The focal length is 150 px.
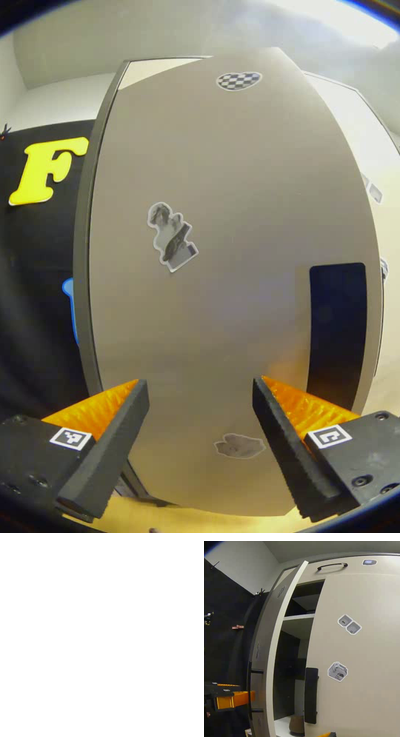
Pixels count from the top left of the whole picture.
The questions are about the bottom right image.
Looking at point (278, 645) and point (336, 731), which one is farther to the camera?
point (278, 645)

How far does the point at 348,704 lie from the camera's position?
0.29 m

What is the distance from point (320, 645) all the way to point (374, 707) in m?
0.22

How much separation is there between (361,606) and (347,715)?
12.45 inches

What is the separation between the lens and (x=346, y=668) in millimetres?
317

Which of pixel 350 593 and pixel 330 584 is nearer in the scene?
pixel 350 593

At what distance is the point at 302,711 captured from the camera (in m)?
0.67

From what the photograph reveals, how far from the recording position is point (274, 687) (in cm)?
60.5

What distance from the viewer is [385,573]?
38.4 centimetres

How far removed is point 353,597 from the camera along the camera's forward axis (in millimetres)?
380

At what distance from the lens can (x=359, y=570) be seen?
1.457ft

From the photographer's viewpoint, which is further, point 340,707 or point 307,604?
point 307,604

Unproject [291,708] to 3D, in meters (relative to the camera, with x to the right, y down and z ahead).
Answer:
(-0.082, 0.386, 0.676)

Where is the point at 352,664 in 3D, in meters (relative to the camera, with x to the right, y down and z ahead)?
(0.117, 0.066, 0.312)

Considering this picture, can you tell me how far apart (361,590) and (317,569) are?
0.903ft

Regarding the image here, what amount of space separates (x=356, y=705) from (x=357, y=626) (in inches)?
8.58

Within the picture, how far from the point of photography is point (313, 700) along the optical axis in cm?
31.9
